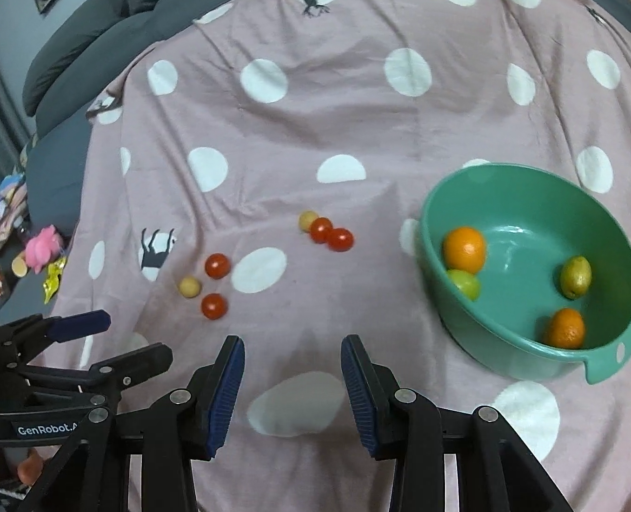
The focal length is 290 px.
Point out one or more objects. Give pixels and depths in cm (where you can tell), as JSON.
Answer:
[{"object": "yellow-green fruit", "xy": [576, 276]}, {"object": "pink cloth", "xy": [343, 103], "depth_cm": 35.3}, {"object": "green fruit", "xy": [464, 283]}, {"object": "grey sofa", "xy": [78, 43]}, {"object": "green bowl", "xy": [613, 345]}]

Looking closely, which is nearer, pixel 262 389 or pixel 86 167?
pixel 262 389

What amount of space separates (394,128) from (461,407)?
0.352 metres

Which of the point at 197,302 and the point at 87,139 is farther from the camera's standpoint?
the point at 87,139

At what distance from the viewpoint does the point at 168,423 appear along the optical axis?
58 millimetres

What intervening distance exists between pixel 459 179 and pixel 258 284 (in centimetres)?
23.7

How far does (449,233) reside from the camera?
0.793 feet

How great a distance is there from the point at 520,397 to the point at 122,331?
1.402 feet

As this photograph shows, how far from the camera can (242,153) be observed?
399mm

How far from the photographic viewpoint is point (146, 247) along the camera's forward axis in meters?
0.361

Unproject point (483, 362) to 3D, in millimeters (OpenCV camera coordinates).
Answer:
(122, 74, 170)

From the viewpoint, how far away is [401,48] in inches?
11.77

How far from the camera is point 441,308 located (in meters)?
0.188

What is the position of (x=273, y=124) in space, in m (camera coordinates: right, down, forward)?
(-0.059, -0.194, 0.385)

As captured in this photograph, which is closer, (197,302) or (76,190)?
(197,302)

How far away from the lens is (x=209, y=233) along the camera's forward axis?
1.293ft

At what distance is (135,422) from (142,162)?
444 mm

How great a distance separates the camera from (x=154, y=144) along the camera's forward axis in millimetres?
388
